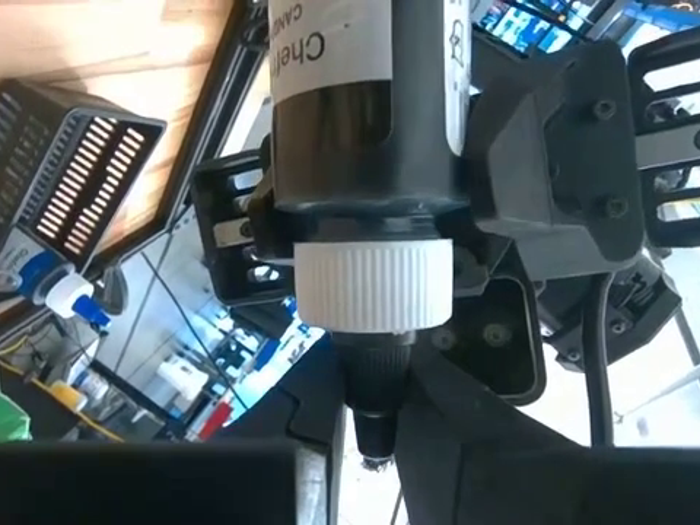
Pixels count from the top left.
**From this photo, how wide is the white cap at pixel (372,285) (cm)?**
1.6 centimeters

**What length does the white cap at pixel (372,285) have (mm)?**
30 millimeters

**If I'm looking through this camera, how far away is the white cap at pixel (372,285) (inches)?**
3.4 inches

